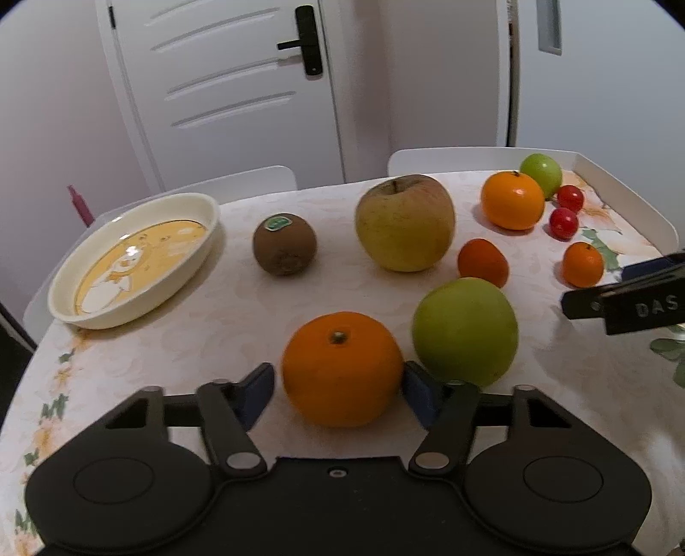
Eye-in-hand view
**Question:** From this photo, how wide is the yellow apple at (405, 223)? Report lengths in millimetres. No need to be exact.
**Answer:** Approx. 69 mm

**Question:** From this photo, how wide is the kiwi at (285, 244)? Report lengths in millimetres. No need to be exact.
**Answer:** Approx. 49 mm

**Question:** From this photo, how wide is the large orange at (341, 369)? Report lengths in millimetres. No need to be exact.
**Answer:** Approx. 53 mm

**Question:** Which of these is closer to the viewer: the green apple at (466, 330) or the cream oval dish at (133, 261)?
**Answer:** The green apple

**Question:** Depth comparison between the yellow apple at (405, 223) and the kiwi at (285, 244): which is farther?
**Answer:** The kiwi

